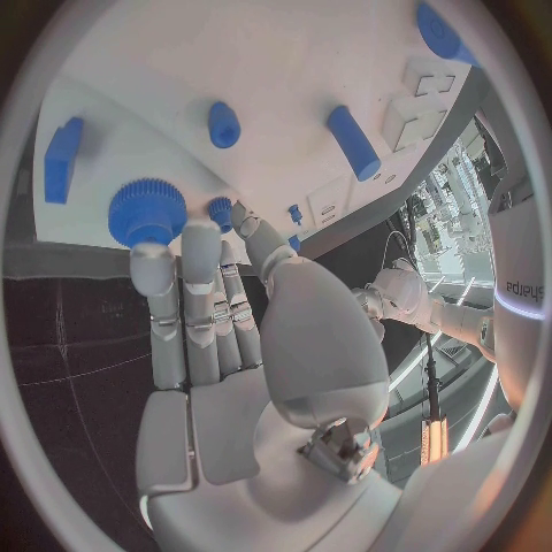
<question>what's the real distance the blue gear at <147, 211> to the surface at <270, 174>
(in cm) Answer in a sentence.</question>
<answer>The 3D distance between the blue gear at <147, 211> and the surface at <270, 174> comes to 9.6 centimeters.</answer>
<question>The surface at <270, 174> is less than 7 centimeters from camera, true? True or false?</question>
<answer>False.</answer>
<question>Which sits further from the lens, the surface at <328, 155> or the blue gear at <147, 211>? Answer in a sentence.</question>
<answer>Ranking the blue gear at <147, 211> and the surface at <328, 155> by depth, the farther comes out as the surface at <328, 155>.</answer>
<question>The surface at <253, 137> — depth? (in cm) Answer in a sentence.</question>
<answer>From the lens, the surface at <253, 137> is about 7.6 centimeters away.</answer>
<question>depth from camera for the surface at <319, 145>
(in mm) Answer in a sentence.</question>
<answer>In this image, the depth of the surface at <319, 145> is roughly 99 millimeters.</answer>
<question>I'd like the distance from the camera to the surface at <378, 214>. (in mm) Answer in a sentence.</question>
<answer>The depth of the surface at <378, 214> is 434 millimeters.</answer>
